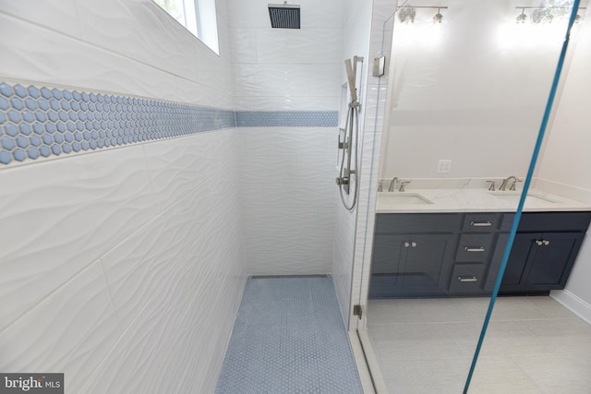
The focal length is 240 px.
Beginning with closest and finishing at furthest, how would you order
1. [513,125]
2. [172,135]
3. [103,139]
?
[103,139] → [172,135] → [513,125]

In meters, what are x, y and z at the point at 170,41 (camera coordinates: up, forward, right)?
(0.61, 0.94, -0.49)

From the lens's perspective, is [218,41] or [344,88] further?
[344,88]

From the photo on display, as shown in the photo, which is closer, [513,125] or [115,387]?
[115,387]

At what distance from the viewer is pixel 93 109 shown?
1.85ft

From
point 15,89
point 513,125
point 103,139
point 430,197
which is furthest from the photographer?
point 430,197

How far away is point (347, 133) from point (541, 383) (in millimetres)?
2017

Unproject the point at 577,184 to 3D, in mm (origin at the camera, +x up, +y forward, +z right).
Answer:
(104, 1957, 2274)

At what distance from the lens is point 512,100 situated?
1273mm

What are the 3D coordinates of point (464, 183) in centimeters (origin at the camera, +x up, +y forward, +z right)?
(11, 195, 136)

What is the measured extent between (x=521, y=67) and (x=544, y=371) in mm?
1886

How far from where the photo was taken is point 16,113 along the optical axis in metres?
0.40

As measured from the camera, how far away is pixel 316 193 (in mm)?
2320

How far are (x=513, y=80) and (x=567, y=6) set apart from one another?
0.76 metres

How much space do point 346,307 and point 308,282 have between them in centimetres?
62

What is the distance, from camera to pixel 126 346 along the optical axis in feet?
2.19

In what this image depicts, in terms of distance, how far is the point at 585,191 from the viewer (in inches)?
75.6

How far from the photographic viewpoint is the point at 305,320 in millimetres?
1983

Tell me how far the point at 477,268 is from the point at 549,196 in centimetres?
124

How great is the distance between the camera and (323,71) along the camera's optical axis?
2.05m

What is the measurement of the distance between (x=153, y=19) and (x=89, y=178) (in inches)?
24.9

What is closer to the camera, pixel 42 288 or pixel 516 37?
pixel 42 288

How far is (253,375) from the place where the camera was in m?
1.55
